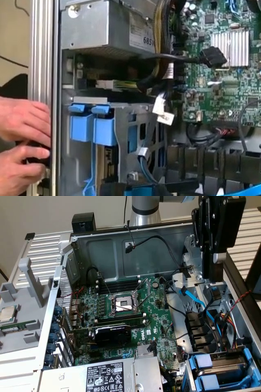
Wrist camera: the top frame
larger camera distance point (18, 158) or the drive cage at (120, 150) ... Point (18, 158).
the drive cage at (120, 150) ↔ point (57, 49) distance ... 12.7 cm.
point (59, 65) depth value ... 28.6 cm.
